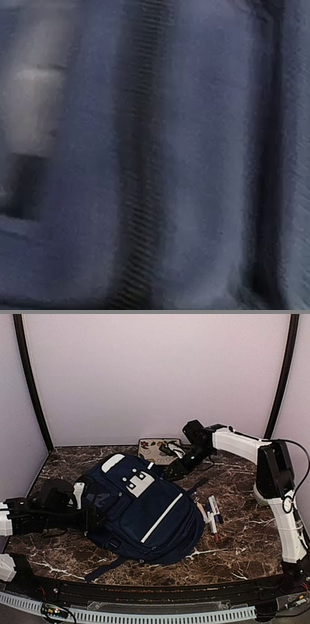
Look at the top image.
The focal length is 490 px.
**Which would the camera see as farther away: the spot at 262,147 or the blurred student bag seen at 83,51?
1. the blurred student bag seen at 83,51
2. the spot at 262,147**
2

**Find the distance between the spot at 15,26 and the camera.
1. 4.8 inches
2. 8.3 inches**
1

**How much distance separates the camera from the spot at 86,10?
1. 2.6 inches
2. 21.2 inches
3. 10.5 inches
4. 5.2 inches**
4

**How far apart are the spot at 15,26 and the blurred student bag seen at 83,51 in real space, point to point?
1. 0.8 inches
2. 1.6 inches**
1

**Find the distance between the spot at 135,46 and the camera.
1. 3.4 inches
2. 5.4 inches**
2

